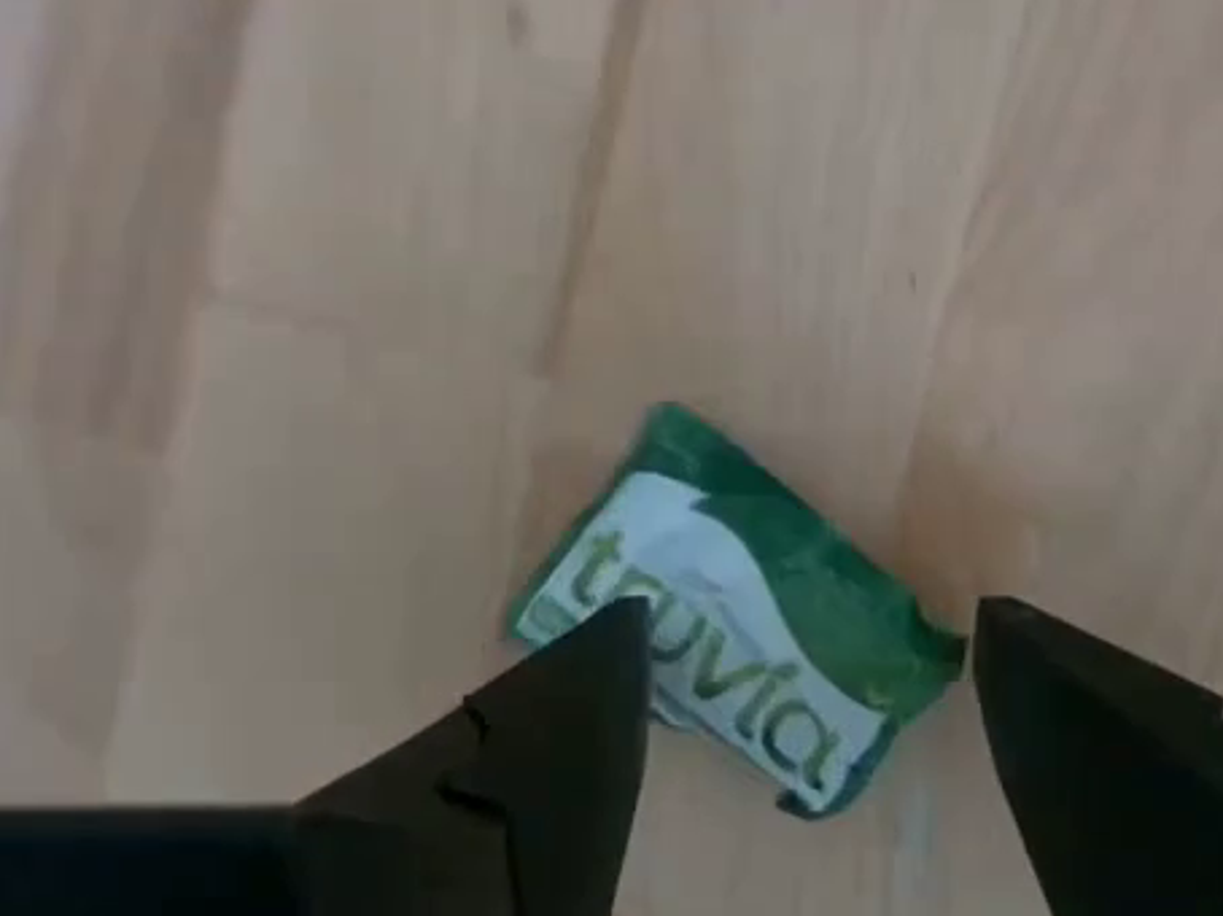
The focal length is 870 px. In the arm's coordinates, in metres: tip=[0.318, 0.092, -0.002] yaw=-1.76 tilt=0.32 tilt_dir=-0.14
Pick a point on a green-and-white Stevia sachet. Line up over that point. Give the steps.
Green-and-white Stevia sachet: pixel (804, 661)
Going straight down, the gripper lands at: (811, 628)
Offset right in the picture ≈ -0.001 m
Offset up in the picture ≈ -0.003 m
Picture right, in the arm's axes = (cos(yaw), sin(yaw)) = (cos(-1.76), sin(-1.76)) = (-0.188, -0.982)
Picture up, in the arm's axes = (-sin(yaw), cos(yaw)) = (0.982, -0.188)
Move = offset right × picture right + offset up × picture up = -0.001 × (-0.188, -0.982) + (-0.003) × (0.982, -0.188) = (-0.003, 0.002) m
Goal = tip + move = (0.318, 0.092) + (-0.003, 0.002) = (0.315, 0.094) m
Length of the move = √((-0.003)² + 0.002²) = 0.004 m
Lined up before moving (within 0.02 m)? 0.004 < 0.02, so yes
